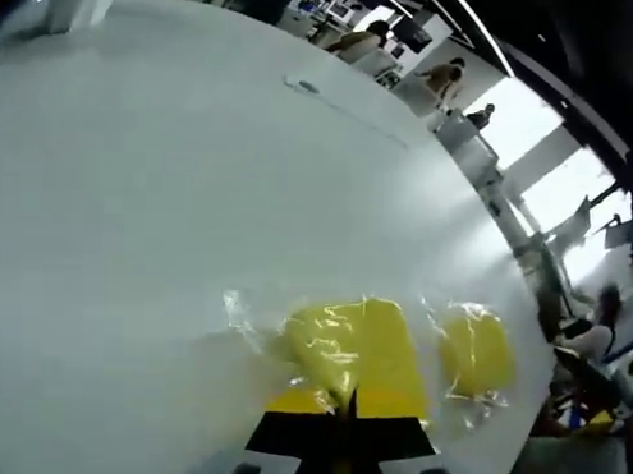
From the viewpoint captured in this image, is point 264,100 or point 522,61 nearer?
point 264,100

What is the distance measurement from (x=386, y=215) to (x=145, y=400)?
0.27 metres

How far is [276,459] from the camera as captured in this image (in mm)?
52

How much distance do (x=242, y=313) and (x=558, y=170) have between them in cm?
452.6

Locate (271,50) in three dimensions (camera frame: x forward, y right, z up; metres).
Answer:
(0.431, -0.095, 0.364)

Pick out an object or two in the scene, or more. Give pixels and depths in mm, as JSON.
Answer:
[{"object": "squarish block", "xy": [348, 349], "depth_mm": 105}, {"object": "rounder block", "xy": [477, 349], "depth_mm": 190}]

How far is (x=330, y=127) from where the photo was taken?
0.34 metres

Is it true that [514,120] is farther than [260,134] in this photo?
Yes

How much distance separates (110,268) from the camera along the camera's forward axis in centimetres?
10.3

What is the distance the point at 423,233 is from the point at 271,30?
67.0 cm

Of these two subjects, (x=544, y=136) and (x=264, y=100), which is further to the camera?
(x=544, y=136)

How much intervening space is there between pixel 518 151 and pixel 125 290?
15.500ft

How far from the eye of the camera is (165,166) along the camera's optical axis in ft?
0.51

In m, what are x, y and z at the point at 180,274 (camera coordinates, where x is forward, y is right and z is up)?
(0.125, -0.070, -0.018)

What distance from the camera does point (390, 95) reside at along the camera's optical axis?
34.49 inches

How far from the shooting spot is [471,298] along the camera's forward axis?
0.988ft

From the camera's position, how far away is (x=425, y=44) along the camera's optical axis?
251.3 cm

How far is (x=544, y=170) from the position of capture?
114.47 inches
